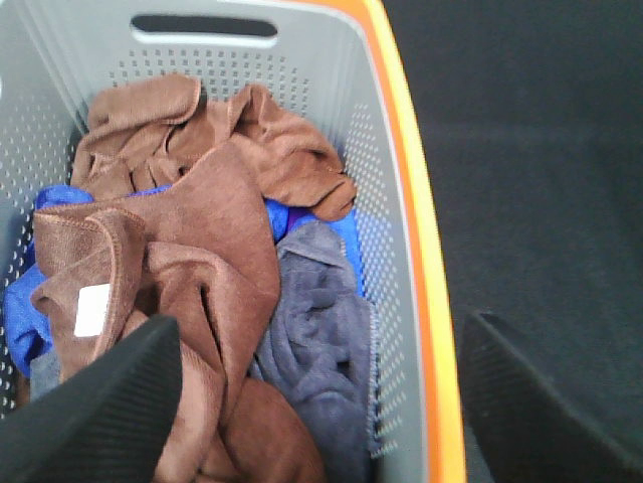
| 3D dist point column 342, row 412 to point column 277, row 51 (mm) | 285 |
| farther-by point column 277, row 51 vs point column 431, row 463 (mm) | 223 |
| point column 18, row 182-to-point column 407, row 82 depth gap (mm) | 220 |
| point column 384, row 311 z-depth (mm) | 304 |
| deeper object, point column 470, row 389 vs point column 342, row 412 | point column 342, row 412 |
